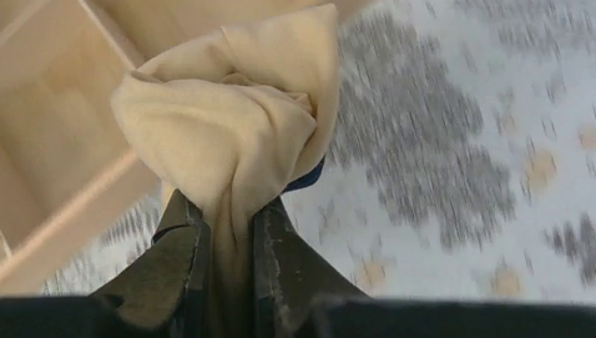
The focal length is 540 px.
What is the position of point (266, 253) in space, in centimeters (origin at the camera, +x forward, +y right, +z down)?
(9.7, -0.6, 1.5)

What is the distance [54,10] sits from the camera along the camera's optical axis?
0.293m

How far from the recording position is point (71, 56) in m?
0.325

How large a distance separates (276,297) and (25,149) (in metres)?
0.298

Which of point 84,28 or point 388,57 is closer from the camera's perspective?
point 388,57

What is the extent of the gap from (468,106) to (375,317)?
0.263 m

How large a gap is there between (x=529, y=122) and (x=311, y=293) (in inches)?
8.96

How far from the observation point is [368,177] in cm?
28.6

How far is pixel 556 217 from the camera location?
0.881 ft

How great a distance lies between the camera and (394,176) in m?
0.284

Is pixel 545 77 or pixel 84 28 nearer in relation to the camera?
pixel 545 77

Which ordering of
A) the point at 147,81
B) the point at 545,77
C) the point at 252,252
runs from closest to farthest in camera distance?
1. the point at 252,252
2. the point at 147,81
3. the point at 545,77

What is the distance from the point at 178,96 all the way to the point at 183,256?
4.4 centimetres

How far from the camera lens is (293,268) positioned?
0.091 meters

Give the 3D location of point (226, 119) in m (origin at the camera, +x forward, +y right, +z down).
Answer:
(0.121, -0.017, -0.011)

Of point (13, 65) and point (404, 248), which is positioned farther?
point (13, 65)

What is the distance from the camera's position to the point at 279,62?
0.130 meters

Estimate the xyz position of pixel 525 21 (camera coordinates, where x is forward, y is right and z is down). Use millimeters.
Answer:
(282, 114, -75)

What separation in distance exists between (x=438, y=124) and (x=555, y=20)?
7.7cm

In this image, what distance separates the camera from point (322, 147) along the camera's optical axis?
0.130 m

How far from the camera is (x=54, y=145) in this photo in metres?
0.319

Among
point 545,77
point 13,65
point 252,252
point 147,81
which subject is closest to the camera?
point 252,252

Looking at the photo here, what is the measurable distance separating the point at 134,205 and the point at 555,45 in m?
0.238
